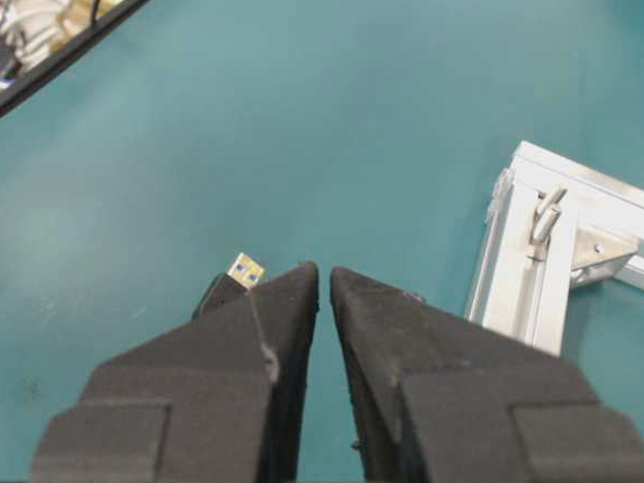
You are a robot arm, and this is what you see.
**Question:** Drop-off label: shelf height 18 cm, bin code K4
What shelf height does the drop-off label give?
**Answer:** 18 cm

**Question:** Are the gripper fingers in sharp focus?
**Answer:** No, the dark fingers at the bottom look soft and blurry.

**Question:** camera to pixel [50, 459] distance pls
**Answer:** 6.4 centimeters

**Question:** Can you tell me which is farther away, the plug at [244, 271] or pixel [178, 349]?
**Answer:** the plug at [244, 271]

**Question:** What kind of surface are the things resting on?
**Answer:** A plain teal surface

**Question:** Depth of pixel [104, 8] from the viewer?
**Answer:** 35.0 centimeters

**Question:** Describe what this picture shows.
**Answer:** Two dark gripper fingers reach over a teal surface toward a small black object with a USB-style metal end, with a silvery metal frame on the right.

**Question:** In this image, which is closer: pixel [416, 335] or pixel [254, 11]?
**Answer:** pixel [416, 335]

